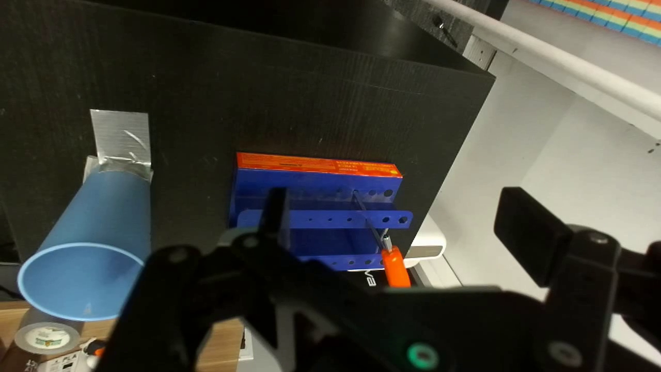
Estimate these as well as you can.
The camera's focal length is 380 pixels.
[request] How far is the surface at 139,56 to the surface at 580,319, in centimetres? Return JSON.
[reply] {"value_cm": 33.8}
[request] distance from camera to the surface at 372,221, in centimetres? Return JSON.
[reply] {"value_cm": 39.2}
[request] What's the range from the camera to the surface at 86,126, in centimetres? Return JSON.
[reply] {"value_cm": 33.3}
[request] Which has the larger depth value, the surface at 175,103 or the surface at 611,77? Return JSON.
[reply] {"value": "surface at 611,77"}
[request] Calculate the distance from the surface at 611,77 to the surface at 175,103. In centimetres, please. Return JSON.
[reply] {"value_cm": 60.6}
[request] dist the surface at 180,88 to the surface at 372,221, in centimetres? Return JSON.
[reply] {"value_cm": 22.1}
